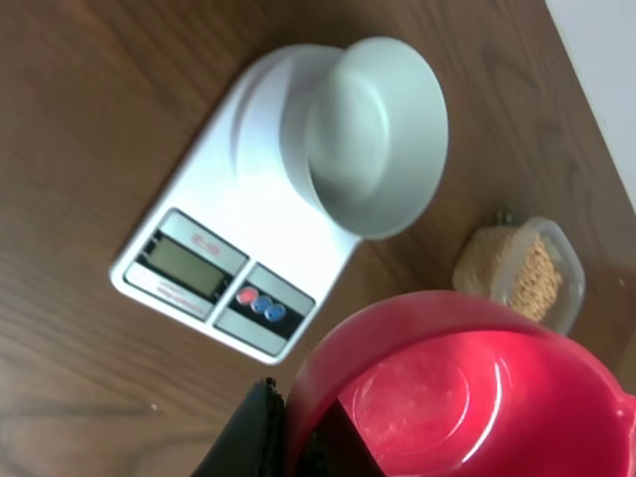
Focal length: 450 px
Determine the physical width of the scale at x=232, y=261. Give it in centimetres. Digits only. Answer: 11.9
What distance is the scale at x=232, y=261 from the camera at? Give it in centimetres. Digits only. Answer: 30.8
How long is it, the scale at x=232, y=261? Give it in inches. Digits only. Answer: 8.9
